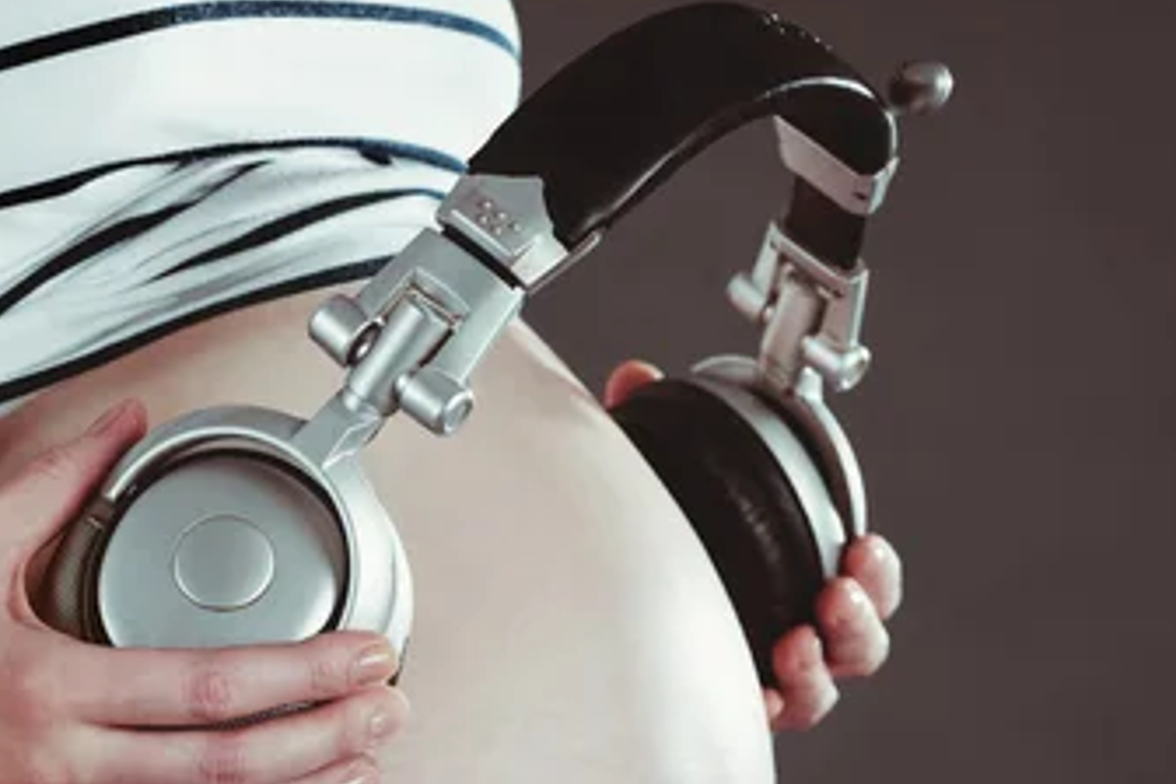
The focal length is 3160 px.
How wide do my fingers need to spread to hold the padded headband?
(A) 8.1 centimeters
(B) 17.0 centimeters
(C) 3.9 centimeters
C
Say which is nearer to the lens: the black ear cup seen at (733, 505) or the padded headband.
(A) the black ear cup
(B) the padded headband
B
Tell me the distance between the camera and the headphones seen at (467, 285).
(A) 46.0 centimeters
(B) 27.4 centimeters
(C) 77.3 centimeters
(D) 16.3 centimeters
C
